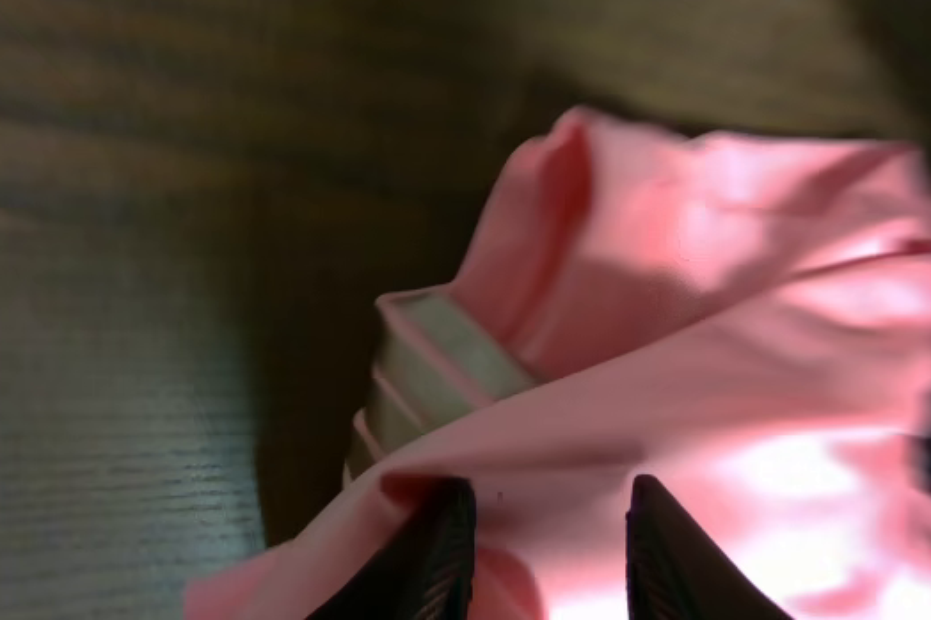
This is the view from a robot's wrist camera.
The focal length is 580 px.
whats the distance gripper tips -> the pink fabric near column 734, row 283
9.4 cm
